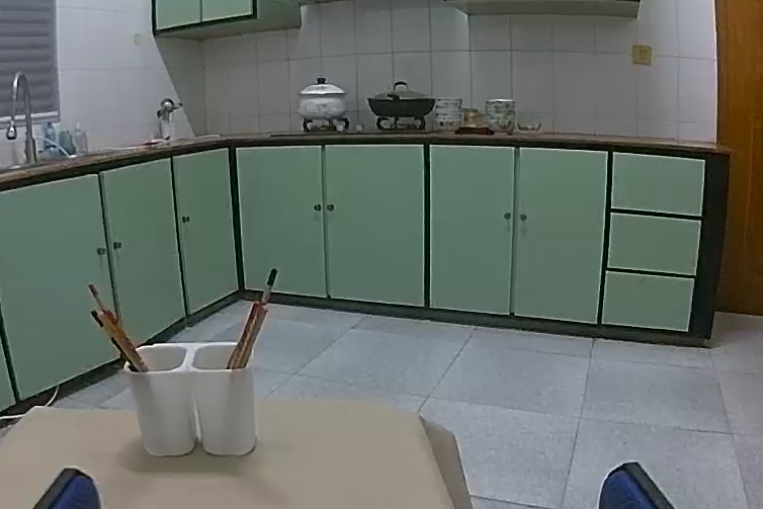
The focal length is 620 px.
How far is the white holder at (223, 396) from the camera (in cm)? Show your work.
True size ~ 13.8 cm
Edges: (217, 342), (227, 455)
Size in the image = sqrt((227 - 217)**2 + (455 - 342)**2) = 113 px
Distance = focal length * true size / size in the image = 620 * 13.8 / 113 = 75.7 cm
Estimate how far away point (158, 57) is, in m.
2.990
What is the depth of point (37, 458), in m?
0.711
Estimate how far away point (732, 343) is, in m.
2.209
